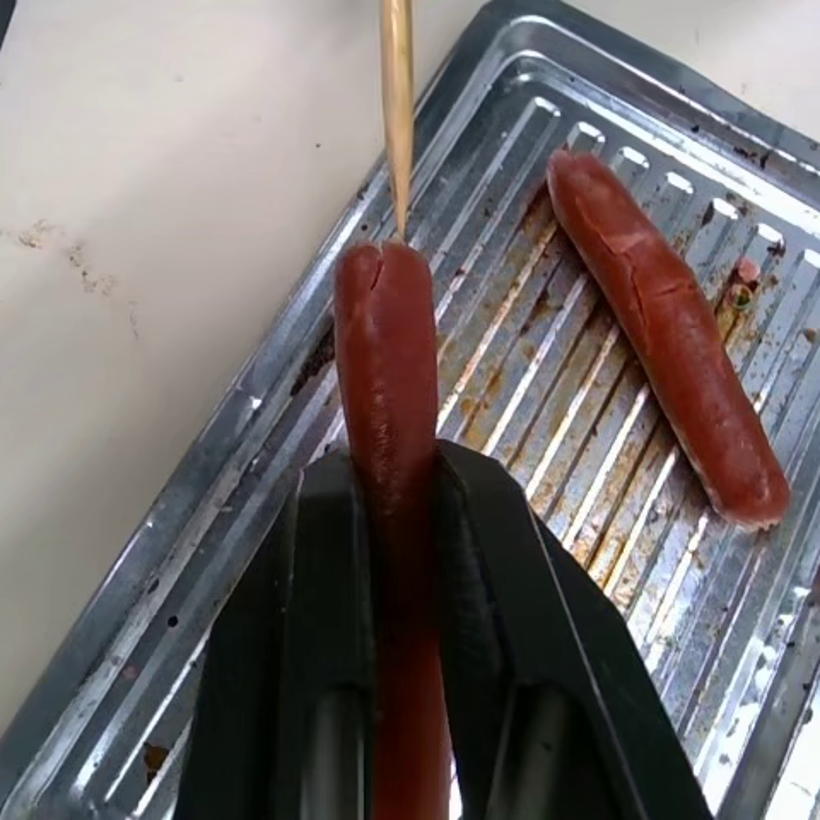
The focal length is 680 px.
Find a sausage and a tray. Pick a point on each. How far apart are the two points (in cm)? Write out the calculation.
Sausage: pixel (656, 299), depth ~ 15.1 cm
Tray: pixel (755, 627), depth ~ 14.9 cm
Offset across the image ~ 7.7 cm
Depth offset = 15.1 - 14.9 = 0.2 cm
Total distance = sqrt(offset across the image**2 + depth offset**2) = sqrt(7.7**2 + 0.2**2) = 7.7 cm
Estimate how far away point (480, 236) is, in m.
0.167
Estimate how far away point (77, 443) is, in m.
0.149
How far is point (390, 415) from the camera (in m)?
0.085
